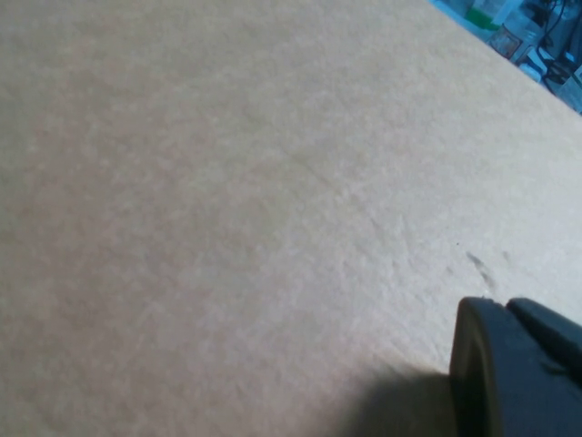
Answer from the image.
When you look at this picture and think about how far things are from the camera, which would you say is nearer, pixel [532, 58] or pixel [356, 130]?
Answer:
That would be pixel [356, 130].
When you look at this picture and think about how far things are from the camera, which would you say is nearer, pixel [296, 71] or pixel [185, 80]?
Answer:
That would be pixel [185, 80].
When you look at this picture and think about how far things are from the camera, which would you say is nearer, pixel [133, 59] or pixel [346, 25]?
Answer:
That would be pixel [133, 59].
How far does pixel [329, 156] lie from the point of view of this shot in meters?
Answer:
Pixel [329, 156] sits about 0.143 m away.
